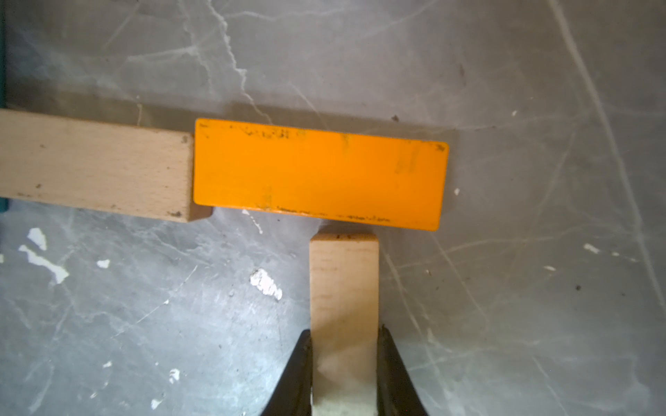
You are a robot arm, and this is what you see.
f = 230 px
Distance from the claw tips to the lighter orange bar at (368, 179) is estimated at 6.3 cm.
Your fingertips get to the plain tan wooden bar at (112, 168) if you move the hand 8.2 cm to the left, 6.3 cm up and 1.8 cm forward.
